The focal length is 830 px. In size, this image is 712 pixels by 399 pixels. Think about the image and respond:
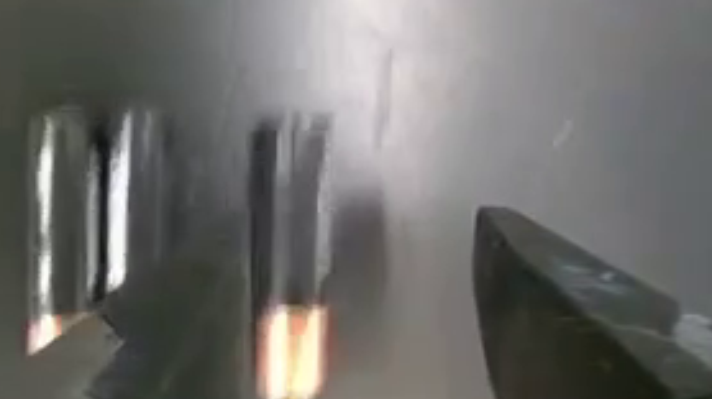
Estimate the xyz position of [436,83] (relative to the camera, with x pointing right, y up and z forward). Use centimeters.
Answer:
(1.3, 1.9, 13.8)

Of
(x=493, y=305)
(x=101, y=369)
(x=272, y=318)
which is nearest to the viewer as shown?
(x=101, y=369)

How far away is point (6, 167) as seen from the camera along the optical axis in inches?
4.79

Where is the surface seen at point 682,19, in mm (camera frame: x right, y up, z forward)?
(56, 32, 147)

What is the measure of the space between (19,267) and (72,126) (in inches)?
0.90

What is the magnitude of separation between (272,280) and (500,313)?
0.127 feet

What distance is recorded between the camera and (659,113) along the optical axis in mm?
147

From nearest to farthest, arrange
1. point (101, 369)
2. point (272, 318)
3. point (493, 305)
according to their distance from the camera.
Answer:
point (101, 369) < point (493, 305) < point (272, 318)

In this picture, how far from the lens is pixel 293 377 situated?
125 mm

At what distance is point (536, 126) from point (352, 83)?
1.27 inches

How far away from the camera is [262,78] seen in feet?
0.43

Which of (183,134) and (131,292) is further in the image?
(183,134)

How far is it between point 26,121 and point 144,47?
0.02 metres

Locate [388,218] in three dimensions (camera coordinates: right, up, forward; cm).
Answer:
(0.5, -0.3, 13.6)

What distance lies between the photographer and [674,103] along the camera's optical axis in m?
0.15

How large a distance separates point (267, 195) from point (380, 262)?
0.074 ft

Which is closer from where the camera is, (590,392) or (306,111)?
(590,392)

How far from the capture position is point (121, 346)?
68mm

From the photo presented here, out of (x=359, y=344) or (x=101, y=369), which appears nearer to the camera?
(x=101, y=369)

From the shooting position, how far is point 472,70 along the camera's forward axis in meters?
0.14

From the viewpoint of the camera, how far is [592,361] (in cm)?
7.5

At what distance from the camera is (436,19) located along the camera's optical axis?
0.450ft
